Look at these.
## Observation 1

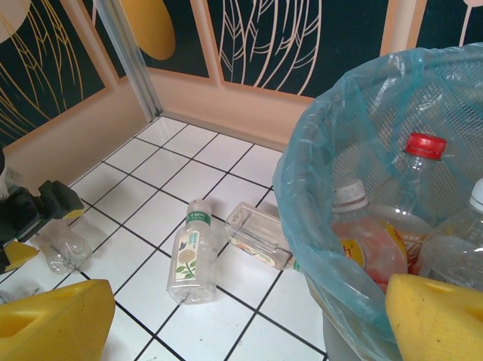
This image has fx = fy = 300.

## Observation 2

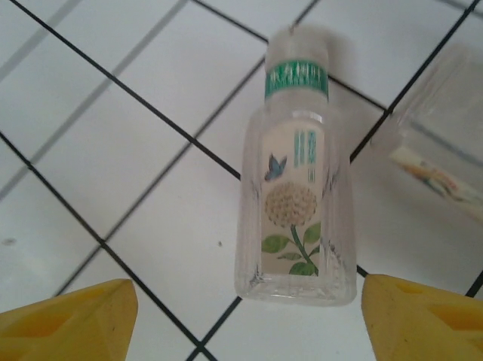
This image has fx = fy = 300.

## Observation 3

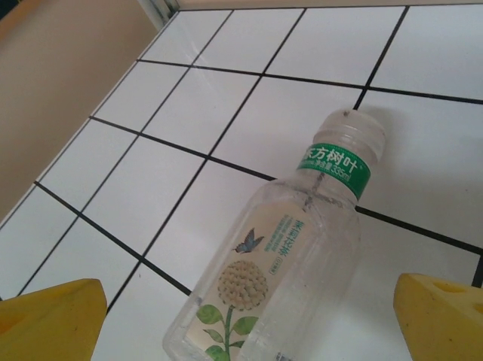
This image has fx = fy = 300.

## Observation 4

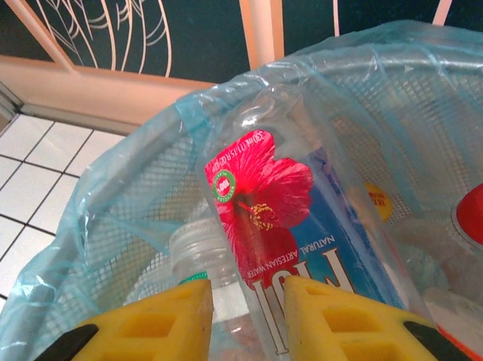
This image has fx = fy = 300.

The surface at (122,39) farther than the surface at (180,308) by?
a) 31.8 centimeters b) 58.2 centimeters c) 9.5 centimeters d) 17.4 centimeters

a)

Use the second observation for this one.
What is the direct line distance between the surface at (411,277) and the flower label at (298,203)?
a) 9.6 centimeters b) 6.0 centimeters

a)

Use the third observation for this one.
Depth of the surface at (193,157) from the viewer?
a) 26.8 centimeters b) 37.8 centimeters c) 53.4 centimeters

a)

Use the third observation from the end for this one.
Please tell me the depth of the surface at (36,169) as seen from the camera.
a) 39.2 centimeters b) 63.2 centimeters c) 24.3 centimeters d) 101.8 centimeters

c)

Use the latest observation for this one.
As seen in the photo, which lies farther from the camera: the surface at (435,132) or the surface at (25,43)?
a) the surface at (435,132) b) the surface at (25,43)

b)

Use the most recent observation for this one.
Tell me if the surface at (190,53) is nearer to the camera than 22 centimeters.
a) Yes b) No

b)

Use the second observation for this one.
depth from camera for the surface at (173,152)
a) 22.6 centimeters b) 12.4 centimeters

a)

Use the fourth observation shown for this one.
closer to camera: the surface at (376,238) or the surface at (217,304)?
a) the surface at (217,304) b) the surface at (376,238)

b)

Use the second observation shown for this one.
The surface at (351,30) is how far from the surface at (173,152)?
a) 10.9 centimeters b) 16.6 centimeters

b)

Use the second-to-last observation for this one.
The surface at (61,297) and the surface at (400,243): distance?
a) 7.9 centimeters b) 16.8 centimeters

b)

